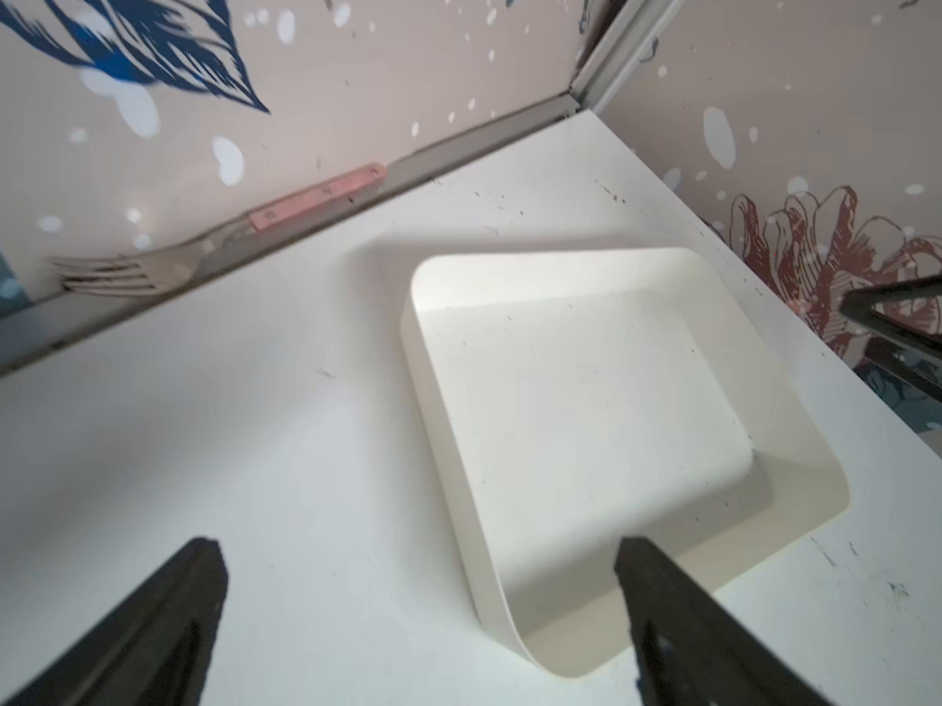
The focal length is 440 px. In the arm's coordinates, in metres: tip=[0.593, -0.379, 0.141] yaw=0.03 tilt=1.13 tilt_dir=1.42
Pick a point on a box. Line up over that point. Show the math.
Box: pixel (584, 411)
Going straight down, the gripper lands at: (325, 600)
Offset right in the picture ≈ 0.156 m
Offset up in the picture ≈ 0.101 m
Picture right, in the arm's axes = (cos(yaw), sin(yaw)) = (cos(0.03), sin(0.03)) = (1.000, 0.030)
Picture up, in the arm's axes = (-sin(yaw), cos(yaw)) = (-0.030, 1.000)
Move = offset right · picture right + offset up · picture up = 0.156 · (1.000, 0.030) + 0.101 · (-0.030, 1.000) = (0.153, 0.106) m
New position = tip + move = (0.593, -0.379) + (0.153, 0.106) = (0.746, -0.273) m
Length of the move = √(0.153² + 0.106²) = 0.186 m
Lined up to begin with (within 0.02 m)? 0.186 ≥ 0.02, so no
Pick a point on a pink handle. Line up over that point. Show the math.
Pink handle: pixel (319, 197)
Going straight down, the gripper lands at: (325, 600)
Offset right in the picture ≈ -0.033 m
Offset up in the picture ≈ 0.226 m
Picture right, in the arm's axes = (cos(yaw), sin(yaw)) = (cos(0.03), sin(0.03)) = (1.000, 0.030)
Picture up, in the arm's axes = (-sin(yaw), cos(yaw)) = (-0.030, 1.000)
Move = offset right · picture right + offset up · picture up = -0.033 · (1.000, 0.030) + 0.226 · (-0.030, 1.000) = (-0.040, 0.225) m
New position = tip + move = (0.593, -0.379) + (-0.040, 0.225) = (0.553, -0.154) m
Length of the move = √((-0.040)² + 0.225²) = 0.229 m
Lined up to begin with (within 0.02 m)? 0.229 ≥ 0.02, so no
